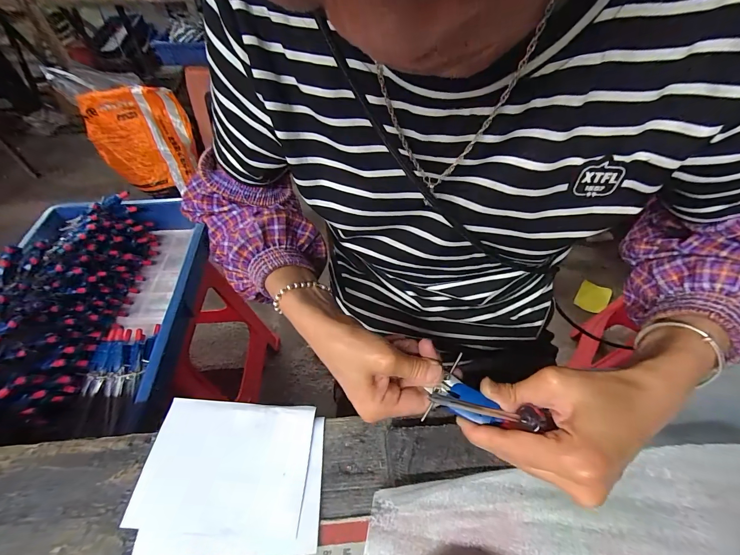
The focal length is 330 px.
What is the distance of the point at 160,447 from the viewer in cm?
27.1

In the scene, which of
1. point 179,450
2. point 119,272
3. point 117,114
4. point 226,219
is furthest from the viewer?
point 117,114

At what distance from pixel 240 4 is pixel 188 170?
1.207 meters

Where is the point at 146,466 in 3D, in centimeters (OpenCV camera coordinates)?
(-17.9, 15.2, 26.2)

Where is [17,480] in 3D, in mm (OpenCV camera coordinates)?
(-277, 159, 257)

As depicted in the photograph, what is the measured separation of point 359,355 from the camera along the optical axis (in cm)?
24.6

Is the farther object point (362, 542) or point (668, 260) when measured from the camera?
point (668, 260)

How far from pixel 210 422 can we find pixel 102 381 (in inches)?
10.30

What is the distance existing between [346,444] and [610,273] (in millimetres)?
1189

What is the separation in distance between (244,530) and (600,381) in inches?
10.64

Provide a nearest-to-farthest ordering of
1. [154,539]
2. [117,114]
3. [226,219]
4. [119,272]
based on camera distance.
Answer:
1. [154,539]
2. [226,219]
3. [119,272]
4. [117,114]

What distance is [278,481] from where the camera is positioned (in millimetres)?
260

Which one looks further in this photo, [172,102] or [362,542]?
[172,102]

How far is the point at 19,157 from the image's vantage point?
145.2 cm

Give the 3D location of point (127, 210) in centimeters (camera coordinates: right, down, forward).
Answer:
(-41.9, -11.5, 56.7)

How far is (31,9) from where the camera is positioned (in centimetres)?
121.7

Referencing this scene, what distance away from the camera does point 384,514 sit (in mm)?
246

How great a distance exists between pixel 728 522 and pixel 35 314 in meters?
0.692

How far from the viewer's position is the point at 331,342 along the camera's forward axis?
25.2cm

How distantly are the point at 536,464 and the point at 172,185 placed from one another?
1464 mm

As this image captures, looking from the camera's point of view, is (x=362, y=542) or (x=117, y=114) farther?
(x=117, y=114)

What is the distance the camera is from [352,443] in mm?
278

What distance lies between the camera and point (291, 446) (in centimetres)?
27.5
